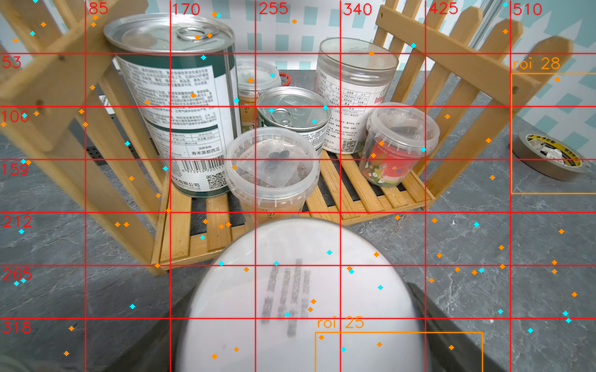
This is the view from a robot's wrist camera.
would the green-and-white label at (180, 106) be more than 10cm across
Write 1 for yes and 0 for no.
0
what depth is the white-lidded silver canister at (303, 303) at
The depth is 7.1cm.
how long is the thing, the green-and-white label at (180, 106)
10.0cm end to end.
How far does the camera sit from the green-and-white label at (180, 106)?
It's about 13.2cm away.
